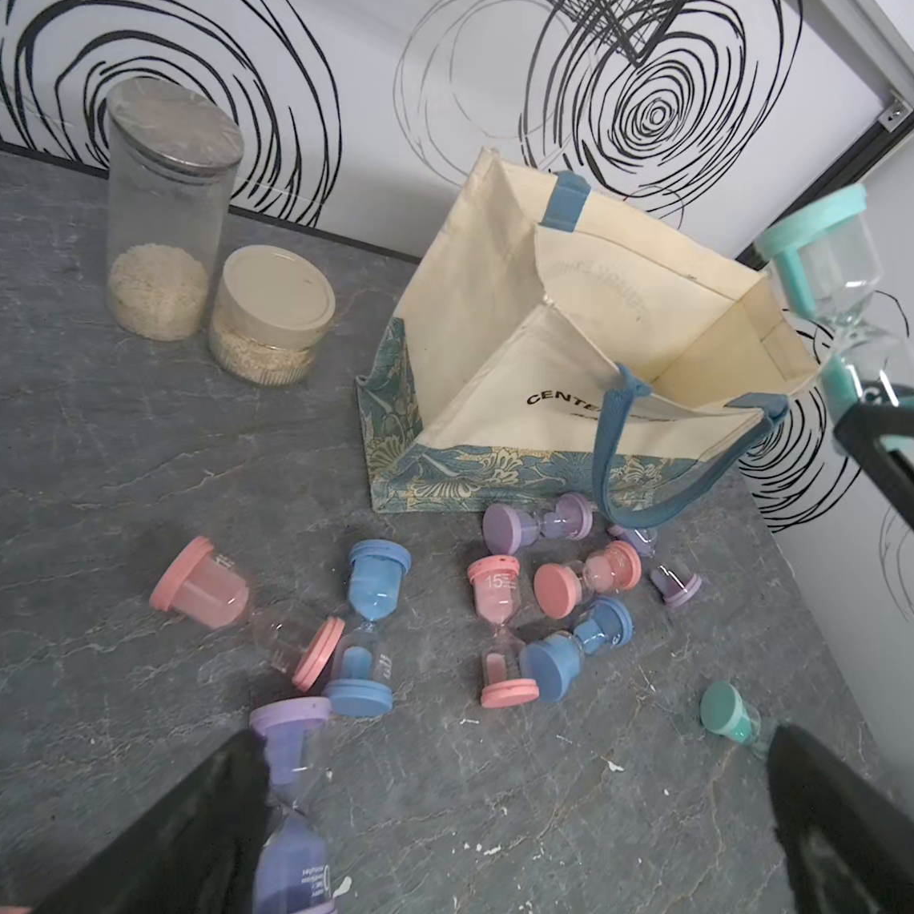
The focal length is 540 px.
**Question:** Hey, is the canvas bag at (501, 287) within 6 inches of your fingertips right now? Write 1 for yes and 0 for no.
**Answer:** 0

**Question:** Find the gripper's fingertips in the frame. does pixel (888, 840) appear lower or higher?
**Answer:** lower

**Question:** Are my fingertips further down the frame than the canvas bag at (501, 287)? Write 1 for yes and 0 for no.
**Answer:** 1

